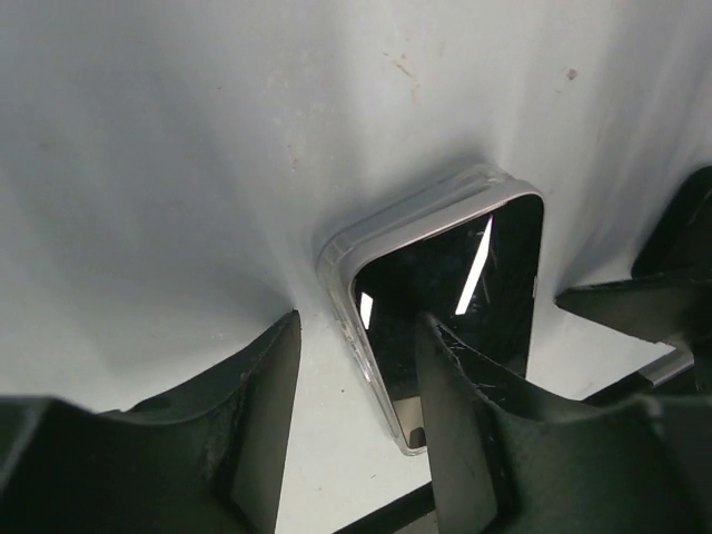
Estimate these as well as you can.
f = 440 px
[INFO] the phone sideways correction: Right 3.2 cm.
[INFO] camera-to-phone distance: 14.4 cm.
